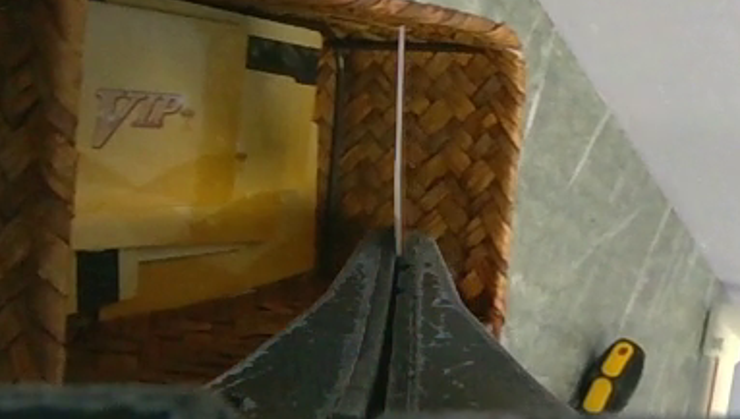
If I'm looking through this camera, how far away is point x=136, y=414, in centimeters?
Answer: I'd estimate 3.6 centimeters.
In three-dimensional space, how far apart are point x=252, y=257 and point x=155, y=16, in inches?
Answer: About 3.4 inches apart.
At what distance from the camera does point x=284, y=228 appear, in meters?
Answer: I'd estimate 0.287 meters.
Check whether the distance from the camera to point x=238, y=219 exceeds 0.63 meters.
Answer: No
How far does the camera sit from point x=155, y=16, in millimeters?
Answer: 228 millimeters or so.
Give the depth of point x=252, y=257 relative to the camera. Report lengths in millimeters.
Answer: Somewhere near 279 millimeters.
